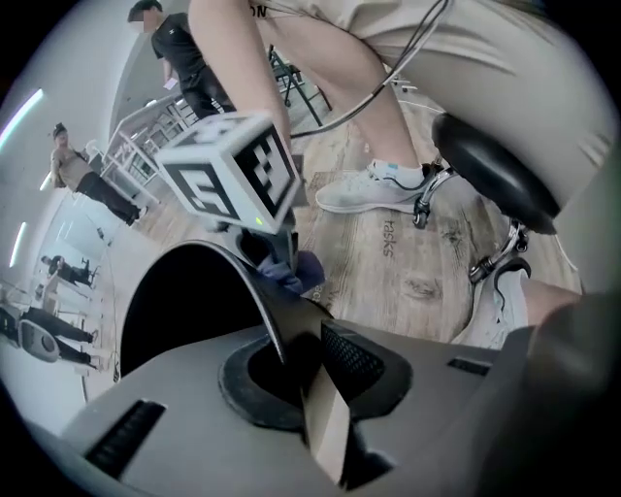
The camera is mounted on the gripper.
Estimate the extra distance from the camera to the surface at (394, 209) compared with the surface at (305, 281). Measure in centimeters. 12.9
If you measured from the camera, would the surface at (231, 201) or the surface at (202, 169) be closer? surface at (202, 169)
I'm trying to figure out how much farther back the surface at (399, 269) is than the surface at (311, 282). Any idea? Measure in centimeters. 6.2
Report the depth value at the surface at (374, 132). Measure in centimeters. 24.3
